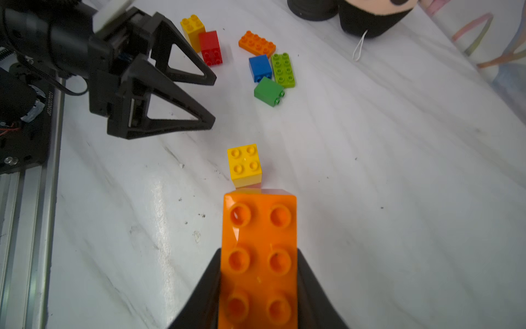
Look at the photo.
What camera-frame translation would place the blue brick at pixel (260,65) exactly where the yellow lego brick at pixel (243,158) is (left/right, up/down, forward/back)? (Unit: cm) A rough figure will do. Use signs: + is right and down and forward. [-2, +14, -12]
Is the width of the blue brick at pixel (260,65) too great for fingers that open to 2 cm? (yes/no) Yes
